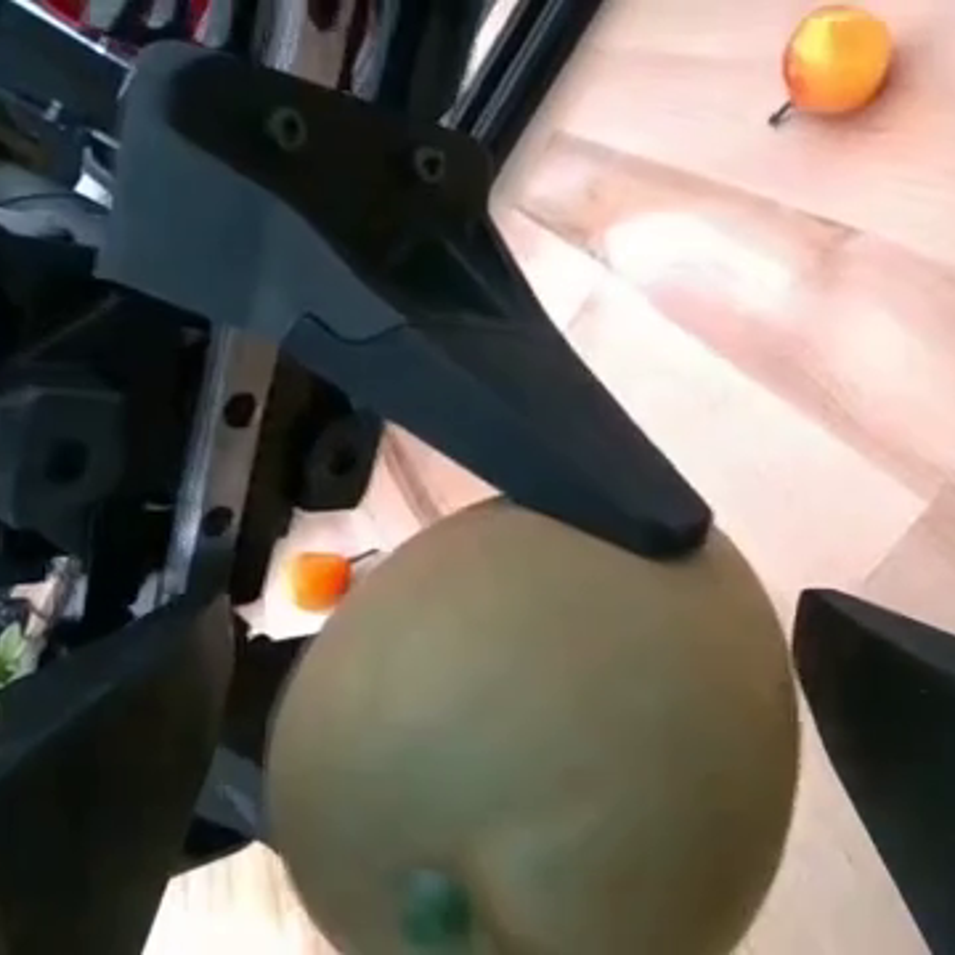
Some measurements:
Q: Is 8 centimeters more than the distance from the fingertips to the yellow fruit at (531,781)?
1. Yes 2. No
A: 1. Yes
